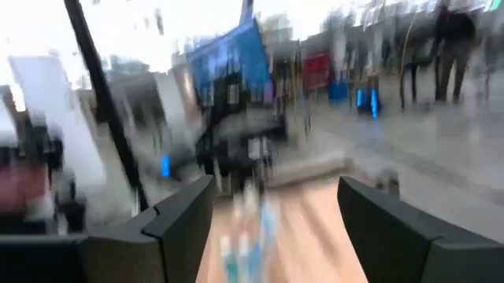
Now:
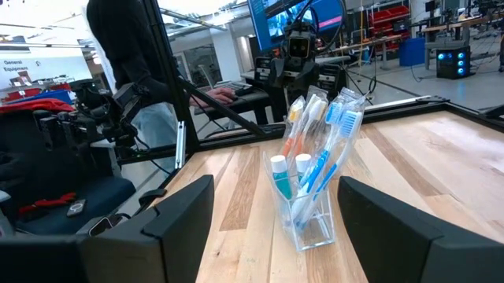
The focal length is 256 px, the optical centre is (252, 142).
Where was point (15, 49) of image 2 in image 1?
out of view
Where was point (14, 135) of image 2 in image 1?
out of view
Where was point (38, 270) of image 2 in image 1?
on the gripper
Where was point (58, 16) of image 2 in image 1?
out of view
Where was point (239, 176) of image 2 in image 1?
hidden
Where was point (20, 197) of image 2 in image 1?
out of view
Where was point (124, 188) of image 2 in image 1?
hidden
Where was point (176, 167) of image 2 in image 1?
hidden
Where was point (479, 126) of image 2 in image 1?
hidden
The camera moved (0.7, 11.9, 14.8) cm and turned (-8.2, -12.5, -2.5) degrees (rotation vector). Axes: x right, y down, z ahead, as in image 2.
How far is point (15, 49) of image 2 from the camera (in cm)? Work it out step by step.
In image 1: out of view, so can't triangulate
Depth by eye ≈ 403.7 cm
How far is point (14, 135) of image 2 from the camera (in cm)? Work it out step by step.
In image 1: out of view, so can't triangulate
Depth by eye ≈ 136.0 cm
